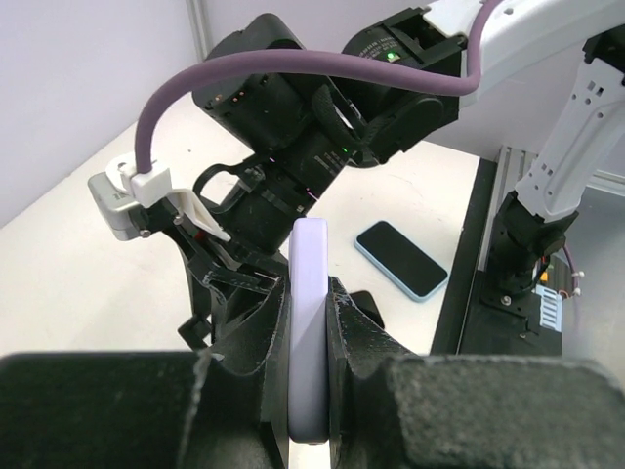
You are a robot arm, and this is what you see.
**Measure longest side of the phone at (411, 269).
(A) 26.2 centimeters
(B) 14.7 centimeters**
B

